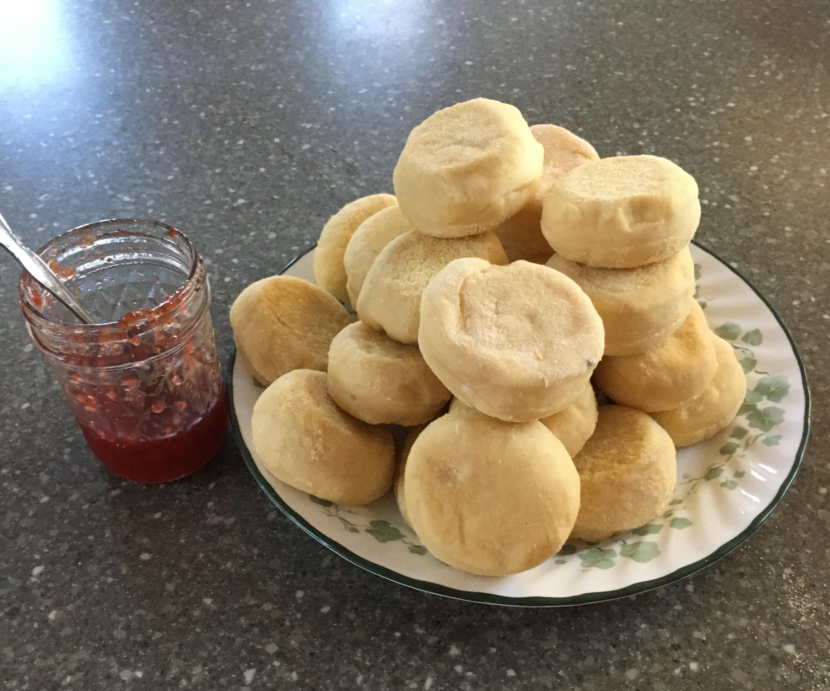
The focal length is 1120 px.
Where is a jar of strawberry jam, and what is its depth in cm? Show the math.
Position in the image: (134, 346)
Edges: (96, 224), (176, 478)
Apparent size = √((176 − 96)² + (478 − 224)²) = 266 px
Actual size ≈ 11.3 cm
Depth = focal length × actual size ÷ apparent size = 1120 × 11.3 ÷ 266 = 47.6 cm
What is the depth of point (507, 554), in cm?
41.7
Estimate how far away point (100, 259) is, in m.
0.50
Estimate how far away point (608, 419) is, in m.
0.48
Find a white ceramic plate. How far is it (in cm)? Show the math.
Position in the image: (634, 557)
Edges: (319, 540), (804, 432)
Apparent size = √((804 − 319)² + (540 − 432)²) = 497 px
Actual size ≈ 20.3 cm
Depth = focal length × actual size ÷ apparent size = 1120 × 20.3 ÷ 497 = 45.7 cm
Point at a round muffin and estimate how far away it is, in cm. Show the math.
Position in the image: (510, 337)
Edges: (421, 303), (592, 368)
Apparent size = √((592 − 421)² + (368 − 303)²) = 183 px
Actual size ≈ 6.8 cm
Depth = focal length × actual size ÷ apparent size = 1120 × 6.8 ÷ 183 = 41.6 cm
